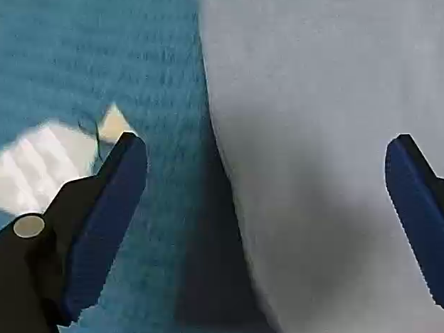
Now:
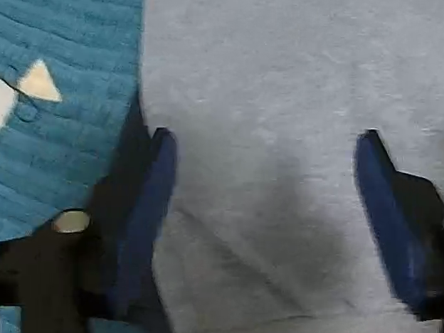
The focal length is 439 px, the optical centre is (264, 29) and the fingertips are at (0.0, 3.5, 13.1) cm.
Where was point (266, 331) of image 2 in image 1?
[356, 323]
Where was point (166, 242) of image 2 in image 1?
[257, 257]
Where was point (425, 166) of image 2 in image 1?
out of view
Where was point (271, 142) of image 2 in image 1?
[338, 158]
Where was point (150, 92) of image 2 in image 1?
[221, 120]
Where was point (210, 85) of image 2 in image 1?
[278, 108]
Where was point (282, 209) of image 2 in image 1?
[354, 219]
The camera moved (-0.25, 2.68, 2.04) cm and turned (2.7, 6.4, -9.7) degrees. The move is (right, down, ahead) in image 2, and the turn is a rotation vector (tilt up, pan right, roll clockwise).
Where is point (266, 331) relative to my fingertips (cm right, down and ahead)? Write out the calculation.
In image 1: (356, 323)
Lens distortion: too large to triangulate
Depth ≈ 14.9 cm
Right of the camera ≈ 0.1 cm
Down from the camera ≈ 12.4 cm
From the fingertips = (right, down, depth) − fingertips = (0.1, 12.4, 14.9) − (0.0, 3.5, 13.1) = (0.1, 8.9, 1.8) cm
Between the fingers? no
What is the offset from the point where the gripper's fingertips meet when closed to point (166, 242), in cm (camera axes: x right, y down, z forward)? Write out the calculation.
In image 1: (257, 257)
Lens distortion: too large to triangulate
Depth ≈ 16.8 cm
Right of the camera ≈ -4.2 cm
Down from the camera ≈ 9.1 cm
From the fingertips = (right, down, depth) − fingertips = (-4.2, 9.1, 16.8) − (0.0, 3.5, 13.1) = (-4.2, 5.6, 3.7) cm
Between the fingers? no
